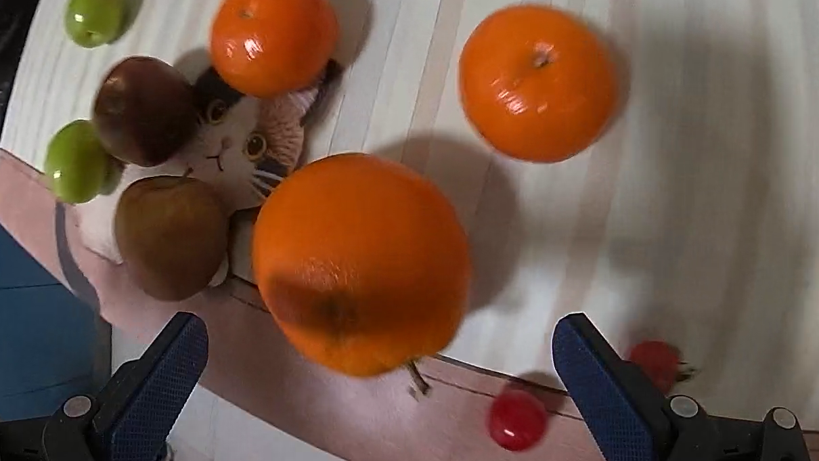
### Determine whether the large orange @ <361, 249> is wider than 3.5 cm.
yes

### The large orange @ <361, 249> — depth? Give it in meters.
~0.128 m

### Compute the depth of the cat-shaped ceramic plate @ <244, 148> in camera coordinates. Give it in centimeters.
~22.7 cm

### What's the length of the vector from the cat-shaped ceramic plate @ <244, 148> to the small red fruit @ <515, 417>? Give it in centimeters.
~19.4 cm

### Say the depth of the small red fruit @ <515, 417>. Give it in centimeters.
~14.9 cm

